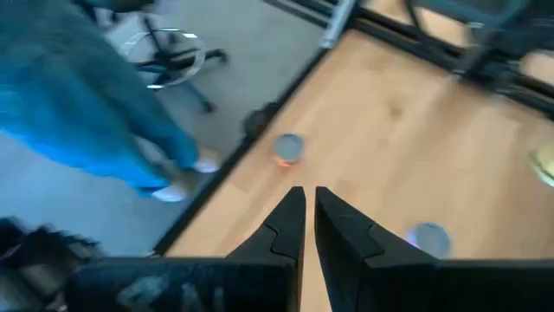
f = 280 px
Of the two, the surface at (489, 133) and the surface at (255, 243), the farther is the surface at (489, 133).
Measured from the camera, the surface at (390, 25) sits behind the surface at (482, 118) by eleven centimetres.
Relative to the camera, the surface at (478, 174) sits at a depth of fifty-eight centimetres.
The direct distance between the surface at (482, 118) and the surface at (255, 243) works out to seventy-seven centimetres.
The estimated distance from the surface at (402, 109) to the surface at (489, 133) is twenty centimetres.
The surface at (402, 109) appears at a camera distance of sixty-six centimetres.
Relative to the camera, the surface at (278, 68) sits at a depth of one hundred seventy-nine centimetres.
